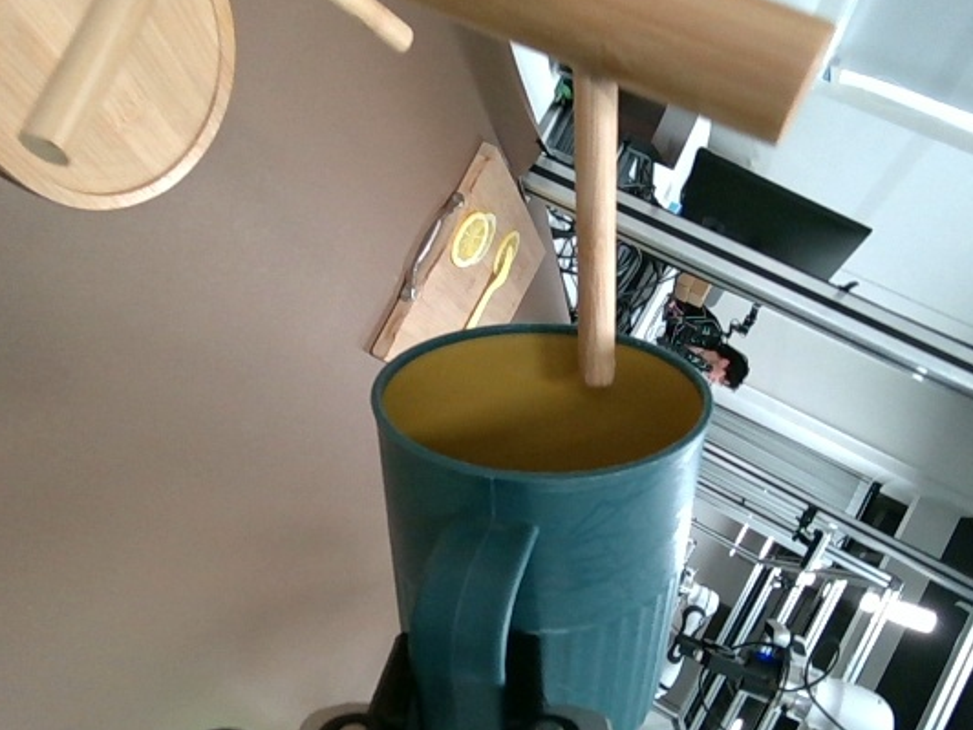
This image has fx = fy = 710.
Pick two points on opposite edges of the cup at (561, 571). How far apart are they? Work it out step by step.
Real size ≈ 6.5 cm
Opposite edges: (398, 592), (683, 556)
Size in the image = √((683 − 398)² + (592 − 556)²) = 287 px
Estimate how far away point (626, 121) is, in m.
0.803
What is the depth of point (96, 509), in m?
0.447
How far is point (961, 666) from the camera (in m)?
1.587
